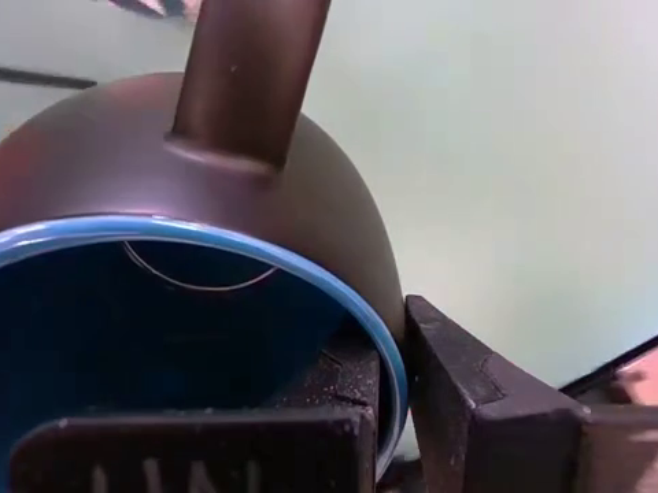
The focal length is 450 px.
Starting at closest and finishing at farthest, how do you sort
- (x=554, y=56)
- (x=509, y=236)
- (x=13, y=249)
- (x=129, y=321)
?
1. (x=13, y=249)
2. (x=129, y=321)
3. (x=554, y=56)
4. (x=509, y=236)

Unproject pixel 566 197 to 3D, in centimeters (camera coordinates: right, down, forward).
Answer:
(17.3, -3.5, 31.2)

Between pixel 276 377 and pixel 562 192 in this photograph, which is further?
pixel 562 192

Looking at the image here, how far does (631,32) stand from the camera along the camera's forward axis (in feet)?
0.909

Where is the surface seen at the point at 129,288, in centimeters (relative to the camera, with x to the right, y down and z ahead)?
(-6.0, 1.3, 13.9)

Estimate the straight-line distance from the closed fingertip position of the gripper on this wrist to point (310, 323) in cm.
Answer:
3.6

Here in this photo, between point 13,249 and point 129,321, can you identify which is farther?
point 129,321

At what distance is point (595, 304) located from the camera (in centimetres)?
32.7

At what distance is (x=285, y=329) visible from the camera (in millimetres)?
140

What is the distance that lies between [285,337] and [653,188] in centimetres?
29.8

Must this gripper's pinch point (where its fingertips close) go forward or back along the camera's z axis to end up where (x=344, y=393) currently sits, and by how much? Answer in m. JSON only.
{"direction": "back", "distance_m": 0.047}

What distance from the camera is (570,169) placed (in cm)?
30.6

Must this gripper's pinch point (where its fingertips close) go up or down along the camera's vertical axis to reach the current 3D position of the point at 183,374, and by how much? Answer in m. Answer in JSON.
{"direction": "down", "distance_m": 0.020}

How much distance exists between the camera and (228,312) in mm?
147

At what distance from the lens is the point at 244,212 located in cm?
7.1

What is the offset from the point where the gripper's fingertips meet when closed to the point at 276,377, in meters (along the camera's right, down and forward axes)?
(-0.034, 0.021, 0.028)

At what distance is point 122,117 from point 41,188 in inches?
0.81

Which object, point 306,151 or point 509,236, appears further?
point 509,236

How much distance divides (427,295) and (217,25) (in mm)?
308

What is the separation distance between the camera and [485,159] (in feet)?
1.041

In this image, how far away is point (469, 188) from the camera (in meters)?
0.325

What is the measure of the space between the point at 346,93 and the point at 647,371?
30.6cm

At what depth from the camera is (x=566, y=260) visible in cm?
32.3

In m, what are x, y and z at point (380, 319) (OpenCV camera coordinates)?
(0.009, 0.013, 0.078)

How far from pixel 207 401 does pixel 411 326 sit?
0.075 metres

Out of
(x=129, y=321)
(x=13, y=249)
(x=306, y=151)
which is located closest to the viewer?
(x=13, y=249)
